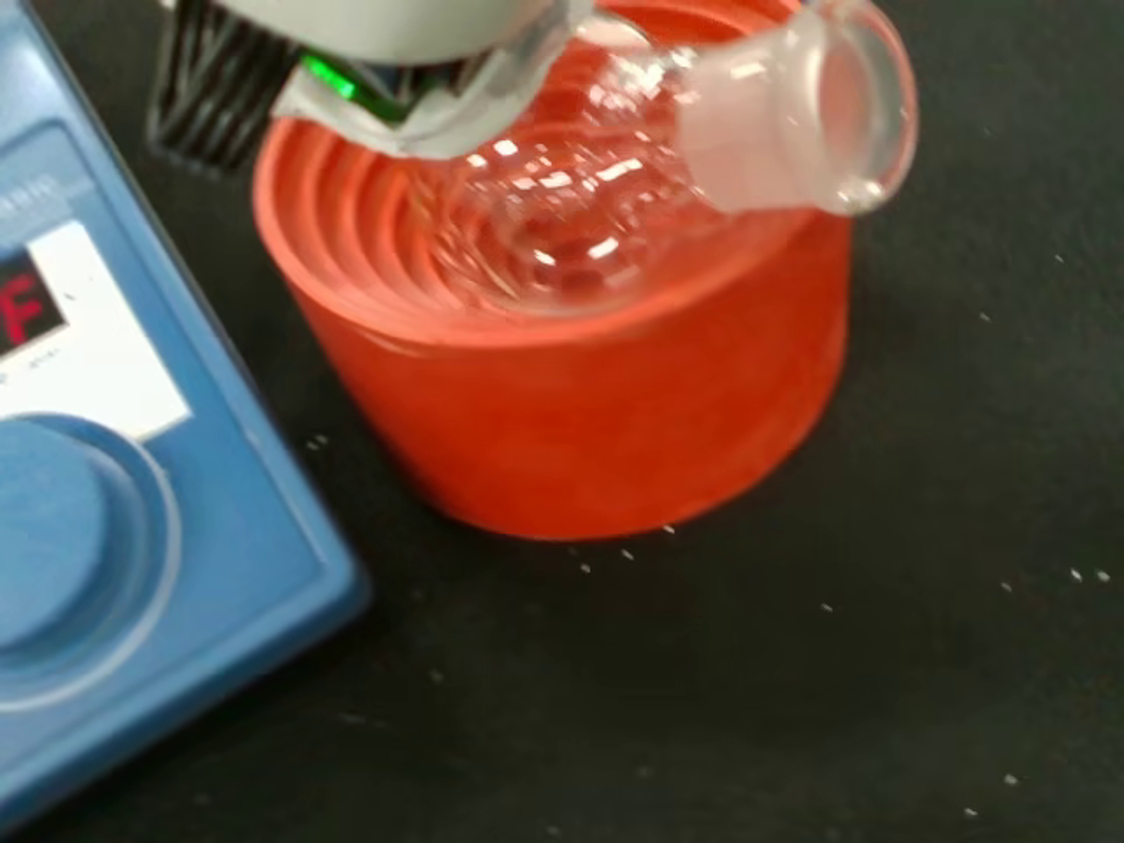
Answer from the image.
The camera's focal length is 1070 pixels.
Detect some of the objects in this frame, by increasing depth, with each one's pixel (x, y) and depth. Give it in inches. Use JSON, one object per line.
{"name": "blue hotplate stirrer", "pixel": [164, 548], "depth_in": 5.8}
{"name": "clear glass flask", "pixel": [627, 157], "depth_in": 6.4}

